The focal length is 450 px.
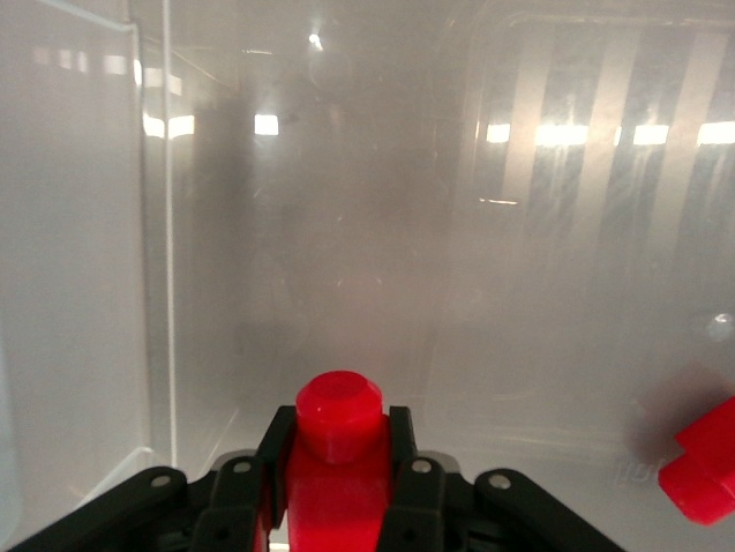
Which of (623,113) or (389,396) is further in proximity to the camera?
(389,396)

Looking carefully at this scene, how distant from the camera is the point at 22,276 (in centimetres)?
20.3

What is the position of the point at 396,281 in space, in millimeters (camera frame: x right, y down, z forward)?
(13, 2, 198)

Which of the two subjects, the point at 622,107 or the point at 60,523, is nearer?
the point at 60,523

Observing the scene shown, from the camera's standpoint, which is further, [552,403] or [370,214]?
[552,403]

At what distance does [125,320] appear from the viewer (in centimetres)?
20.7

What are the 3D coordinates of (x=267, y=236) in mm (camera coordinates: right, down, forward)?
(-44, -17, 195)

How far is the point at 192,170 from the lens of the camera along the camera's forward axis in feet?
0.62

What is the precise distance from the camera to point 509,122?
179 millimetres

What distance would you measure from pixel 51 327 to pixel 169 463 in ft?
0.29

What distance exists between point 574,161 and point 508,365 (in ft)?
0.31

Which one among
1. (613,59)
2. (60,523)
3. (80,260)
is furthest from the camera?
(80,260)

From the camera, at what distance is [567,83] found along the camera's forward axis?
17.5cm

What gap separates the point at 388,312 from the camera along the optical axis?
0.20 metres

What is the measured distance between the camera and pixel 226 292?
202 millimetres

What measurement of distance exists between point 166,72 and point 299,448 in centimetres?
15.3

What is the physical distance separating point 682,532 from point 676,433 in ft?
0.20

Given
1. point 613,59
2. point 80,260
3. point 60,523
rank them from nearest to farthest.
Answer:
point 60,523 → point 613,59 → point 80,260

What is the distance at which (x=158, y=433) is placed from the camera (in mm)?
223

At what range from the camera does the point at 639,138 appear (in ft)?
0.59

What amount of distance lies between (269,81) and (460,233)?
10.0 centimetres

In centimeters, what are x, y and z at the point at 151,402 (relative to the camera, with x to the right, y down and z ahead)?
(-10.6, 6.2, 21.8)

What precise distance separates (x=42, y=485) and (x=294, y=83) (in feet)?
0.79
